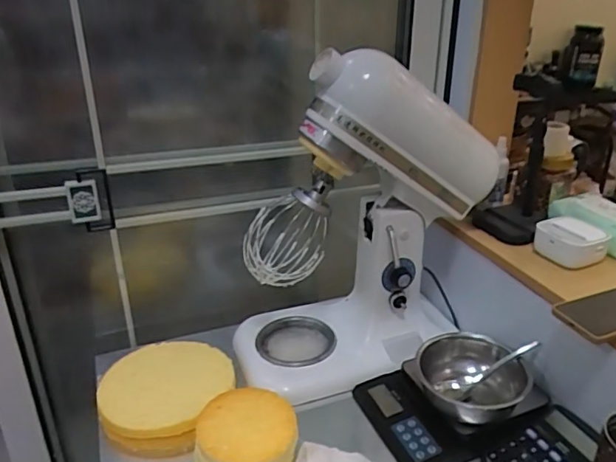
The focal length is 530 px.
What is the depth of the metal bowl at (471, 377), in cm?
75.2
